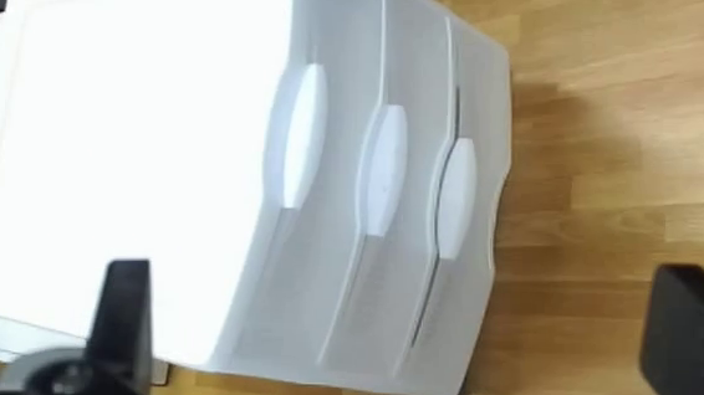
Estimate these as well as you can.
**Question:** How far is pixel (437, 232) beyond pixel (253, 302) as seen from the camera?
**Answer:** That's about 10.4 centimetres.

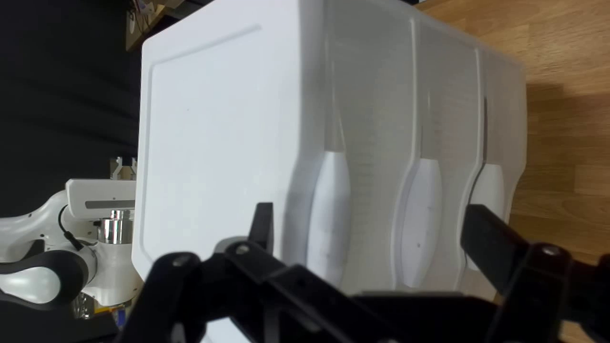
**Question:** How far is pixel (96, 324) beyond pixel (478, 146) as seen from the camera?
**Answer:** That's about 151.4 centimetres.

